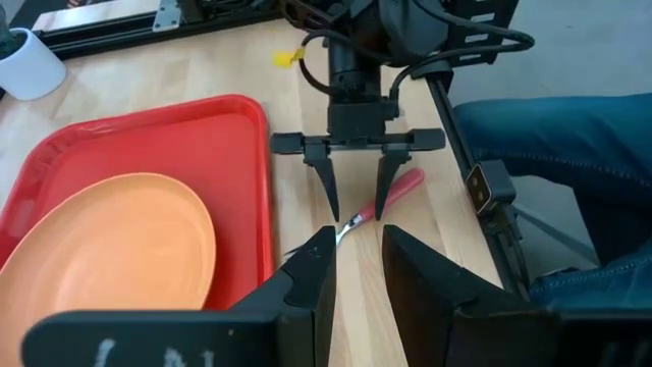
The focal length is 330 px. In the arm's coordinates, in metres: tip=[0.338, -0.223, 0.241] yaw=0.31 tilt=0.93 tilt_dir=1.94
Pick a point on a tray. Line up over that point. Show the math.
Tray: pixel (196, 142)
Where the gripper would land: (361, 347)
Offset right in the image: about -0.223 m
Offset up in the image: about 0.267 m
Image right, in the arm's axes = (cos(yaw), sin(yaw)) = (cos(0.31), sin(0.31)) = (0.952, 0.305)
Image up, in the arm's axes = (-sin(yaw), cos(yaw)) = (-0.305, 0.952)
Move = offset right * image right + offset up * image up = -0.223 * (0.952, 0.305) + 0.267 * (-0.305, 0.952) = (-0.294, 0.186) m
New position = tip + move = (0.338, -0.223) + (-0.294, 0.186) = (0.044, -0.037) m
Length of the move = sqrt((-0.294)^2 + 0.186^2) = 0.348 m
Lined up before moving (within 0.02 m)? 0.348 >= 0.02, so no
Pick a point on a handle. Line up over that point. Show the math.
Handle: pixel (409, 181)
Where the gripper would land: (361, 347)
Offset right in the image: about 0.064 m
Offset up in the image: about 0.175 m
Image right, in the arm's axes = (cos(yaw), sin(yaw)) = (cos(0.31), sin(0.31)) = (0.952, 0.305)
Image up, in the arm's axes = (-sin(yaw), cos(yaw)) = (-0.305, 0.952)
Move = offset right * image right + offset up * image up = 0.064 * (0.952, 0.305) + 0.175 * (-0.305, 0.952) = (0.008, 0.186) m
New position = tip + move = (0.338, -0.223) + (0.008, 0.186) = (0.346, -0.037) m
Length of the move = sqrt(0.008^2 + 0.186^2) = 0.186 m
Lined up before moving (within 0.02 m)? 0.186 >= 0.02, so no
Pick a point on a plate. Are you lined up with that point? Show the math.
Plate: pixel (116, 253)
Where the gripper would land: (361, 347)
Offset right in the image: about -0.288 m
Offset up in the image: about 0.104 m
Image right, in the arm's axes = (cos(yaw), sin(yaw)) = (cos(0.31), sin(0.31)) = (0.952, 0.305)
Image up, in the arm's axes = (-sin(yaw), cos(yaw)) = (-0.305, 0.952)
Move = offset right * image right + offset up * image up = -0.288 * (0.952, 0.305) + 0.104 * (-0.305, 0.952) = (-0.306, 0.011) m
New position = tip + move = (0.338, -0.223) + (-0.306, 0.011) = (0.032, -0.212) m
Length of the move = sqrt((-0.306)^2 + 0.011^2) = 0.306 m
Lined up (within 0.02 m)? 0.306 >= 0.02, so no
